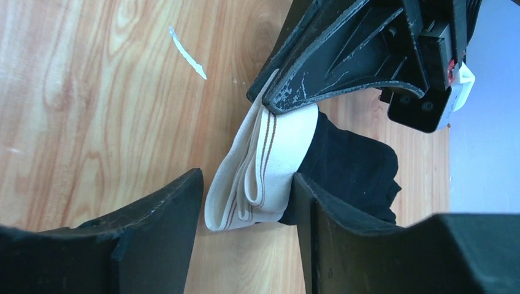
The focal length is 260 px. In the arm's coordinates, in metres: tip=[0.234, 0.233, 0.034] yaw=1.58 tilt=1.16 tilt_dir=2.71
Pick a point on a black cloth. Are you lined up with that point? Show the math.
Black cloth: pixel (349, 162)
Going straight down, the gripper lands at: (246, 177)
Offset right in the image: about 0.150 m
Offset up in the image: about 0.012 m
Image right, in the arm's axes = (cos(yaw), sin(yaw)) = (cos(1.58), sin(1.58)) = (-0.009, 1.000)
Image up, in the arm's axes = (-sin(yaw), cos(yaw)) = (-1.000, -0.009)
Move = offset right * image right + offset up * image up = 0.150 * (-0.009, 1.000) + 0.012 * (-1.000, -0.009) = (-0.013, 0.150) m
Goal = tip + move = (0.234, 0.233) + (-0.013, 0.150) = (0.221, 0.383) m
Distance to move = sqrt((-0.013)^2 + 0.150^2) = 0.151 m
Lined up (within 0.02 m)? 0.151 >= 0.02, so no
